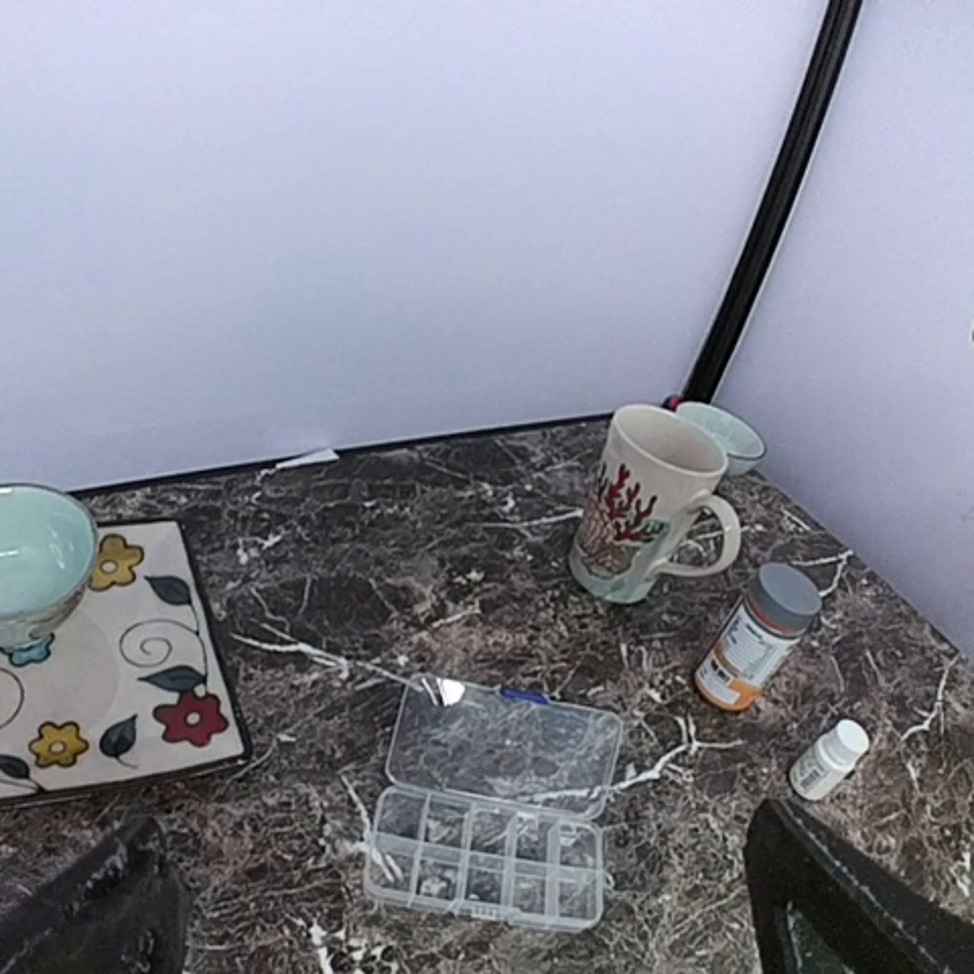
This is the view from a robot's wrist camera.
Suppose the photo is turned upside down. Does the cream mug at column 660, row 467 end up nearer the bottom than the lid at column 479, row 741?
Yes.
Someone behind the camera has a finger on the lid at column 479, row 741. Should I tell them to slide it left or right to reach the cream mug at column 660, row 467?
Right.
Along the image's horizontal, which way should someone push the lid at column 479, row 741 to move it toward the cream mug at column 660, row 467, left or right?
Right.
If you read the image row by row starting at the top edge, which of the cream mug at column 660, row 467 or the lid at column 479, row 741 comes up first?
The cream mug.
